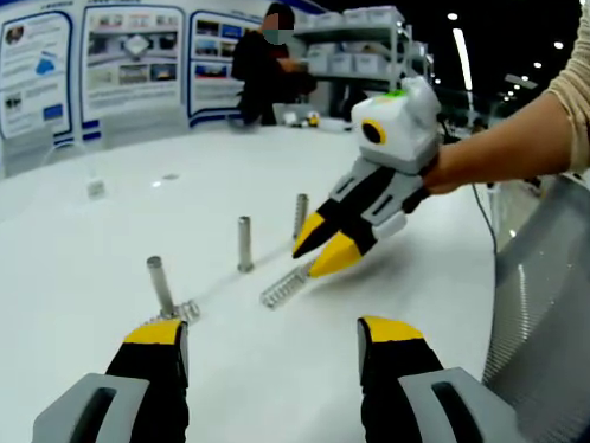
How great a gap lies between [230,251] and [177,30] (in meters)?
2.354

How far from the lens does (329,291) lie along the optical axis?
235mm

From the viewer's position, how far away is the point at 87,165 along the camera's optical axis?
1.896ft

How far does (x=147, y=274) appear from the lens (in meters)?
0.225

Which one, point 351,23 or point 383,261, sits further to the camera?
point 351,23

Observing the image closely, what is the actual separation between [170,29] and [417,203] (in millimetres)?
2416

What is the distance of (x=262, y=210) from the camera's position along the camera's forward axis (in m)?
0.383

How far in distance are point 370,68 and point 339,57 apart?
0.391 m

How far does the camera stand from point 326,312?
211 mm

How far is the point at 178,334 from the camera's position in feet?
0.286

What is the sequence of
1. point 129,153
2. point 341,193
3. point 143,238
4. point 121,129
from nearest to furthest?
point 341,193 → point 143,238 → point 129,153 → point 121,129

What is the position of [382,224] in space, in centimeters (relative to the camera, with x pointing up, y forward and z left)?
(-0.3, 20.6, -7.4)

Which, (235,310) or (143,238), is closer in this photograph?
(235,310)

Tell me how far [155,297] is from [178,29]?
2.413 meters

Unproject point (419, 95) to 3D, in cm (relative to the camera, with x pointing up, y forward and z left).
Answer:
(10.1, 17.2, -10.7)

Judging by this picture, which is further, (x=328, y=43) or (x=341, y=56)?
(x=328, y=43)

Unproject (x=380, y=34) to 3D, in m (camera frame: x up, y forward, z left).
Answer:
(1.932, 2.015, -0.978)

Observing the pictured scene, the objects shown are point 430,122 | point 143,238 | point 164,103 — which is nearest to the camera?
point 430,122

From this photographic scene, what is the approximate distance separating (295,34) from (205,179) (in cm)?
302.2

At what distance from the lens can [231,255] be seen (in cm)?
27.5

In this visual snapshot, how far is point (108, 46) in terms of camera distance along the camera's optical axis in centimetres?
119.9

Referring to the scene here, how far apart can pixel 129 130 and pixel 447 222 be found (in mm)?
1146

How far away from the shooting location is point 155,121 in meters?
0.939
